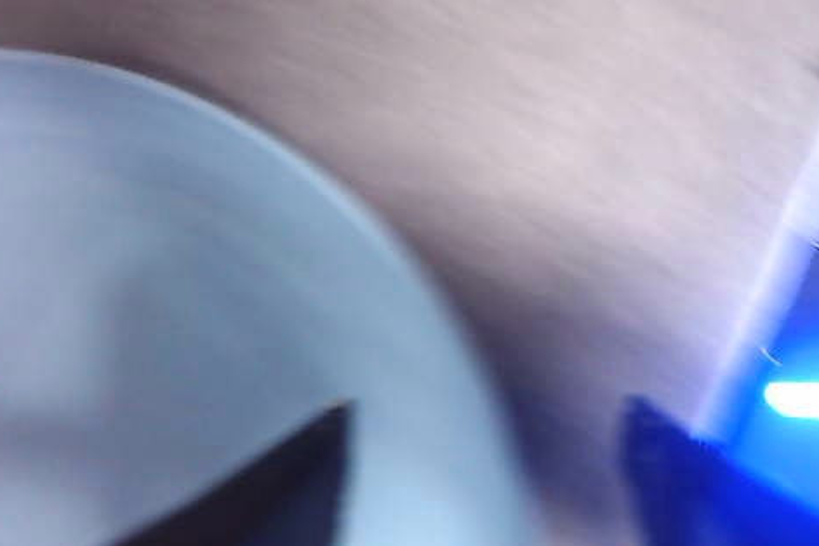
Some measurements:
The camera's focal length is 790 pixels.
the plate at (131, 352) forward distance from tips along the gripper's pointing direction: 1.3 inches.
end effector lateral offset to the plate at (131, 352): Left: 2.9 inches.
